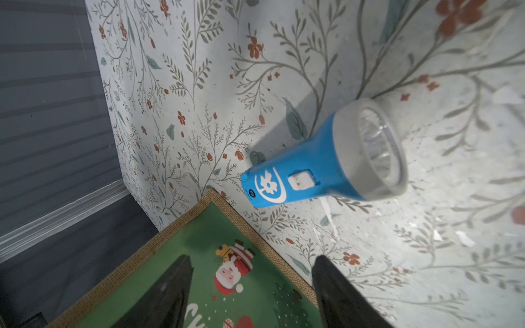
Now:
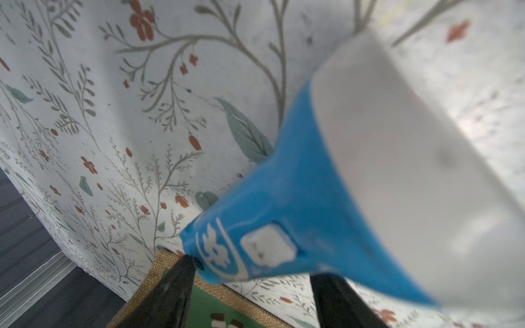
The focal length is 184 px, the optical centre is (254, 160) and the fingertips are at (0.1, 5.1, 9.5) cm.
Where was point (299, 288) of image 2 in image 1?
[301, 232]
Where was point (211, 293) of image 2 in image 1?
[238, 227]
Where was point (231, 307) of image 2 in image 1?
[249, 240]
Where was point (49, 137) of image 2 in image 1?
[160, 93]
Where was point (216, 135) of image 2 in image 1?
[276, 118]
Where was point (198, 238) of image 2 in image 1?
[257, 178]
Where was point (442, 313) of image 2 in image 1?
[387, 259]
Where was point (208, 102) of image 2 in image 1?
[277, 98]
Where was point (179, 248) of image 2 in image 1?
[225, 189]
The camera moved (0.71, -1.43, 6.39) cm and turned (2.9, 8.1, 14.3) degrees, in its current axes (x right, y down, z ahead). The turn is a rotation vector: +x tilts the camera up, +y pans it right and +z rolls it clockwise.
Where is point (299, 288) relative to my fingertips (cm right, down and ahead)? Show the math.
In image 1: (301, 232)
Lens distortion: small
Without the rotation = (301, 232) rotated by (-2.9, -8.1, -14.3) degrees = (292, 230)
Parallax in y = 230 - 288 = -58 px
Pixels from centre = 230 - 160 = 70 px
Depth = (focal length * move down - pixels from centre * move ahead) / parallax = (184 * (-1.43) - 70 * 6.39) / (-58) = (-263.12 - 447.3) / (-58) = -710.42 / (-58) = 12.2 cm
Right of the camera: about 3.0 cm
Down from the camera: about 7.9 cm
From the fingertips = (right, down, depth) - fingertips = (3.0, 7.9, 12.2) - (0.1, 5.1, 9.5) = (2.9, 2.8, 2.7) cm
Between the fingers? no
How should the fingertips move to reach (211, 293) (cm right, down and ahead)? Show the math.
In image 1: (238, 227)
Lens distortion: small
Without the rotation = (238, 227) rotated by (-2.9, -8.1, -14.3) degrees = (230, 244)
Parallax in y = 244 - 293 = -49 px
Pixels from centre = 244 - 160 = 84 px
Depth = (focal length * move down - pixels from centre * move ahead) / parallax = (184 * (-1.43) - 84 * 6.39) / (-49) = (-263.12 - 536.76) / (-49) = -799.88 / (-49) = 16.3 cm
Right of the camera: about -3.8 cm
Down from the camera: about 11.0 cm
From the fingertips = (right, down, depth) - fingertips = (-3.8, 11.0, 16.3) - (0.1, 5.1, 9.5) = (-3.9, 5.9, 6.8) cm
Between the fingers? no
